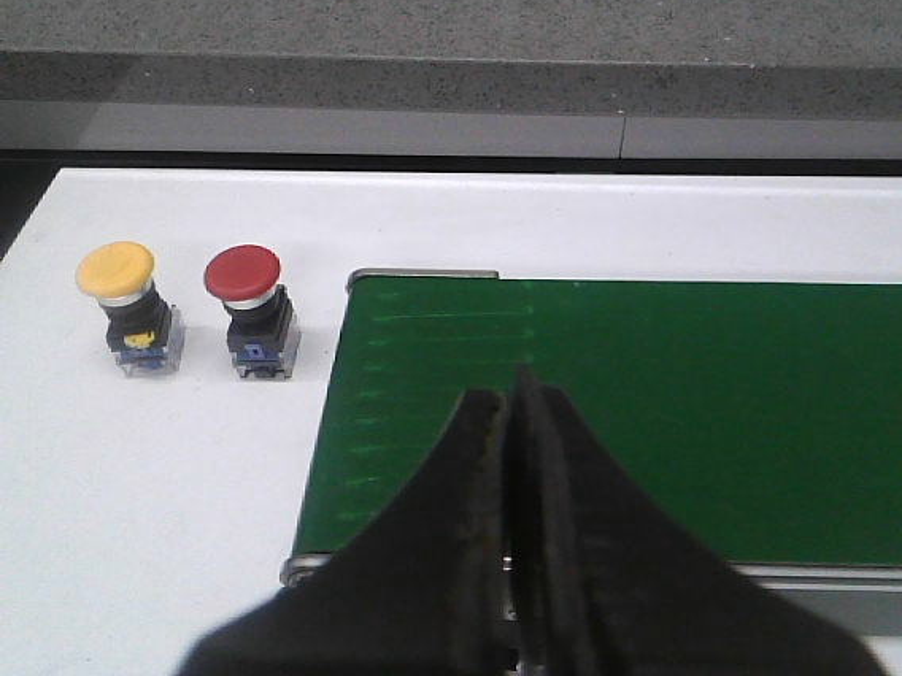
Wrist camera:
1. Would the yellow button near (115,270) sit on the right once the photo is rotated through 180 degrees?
yes
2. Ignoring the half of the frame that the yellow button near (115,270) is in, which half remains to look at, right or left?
right
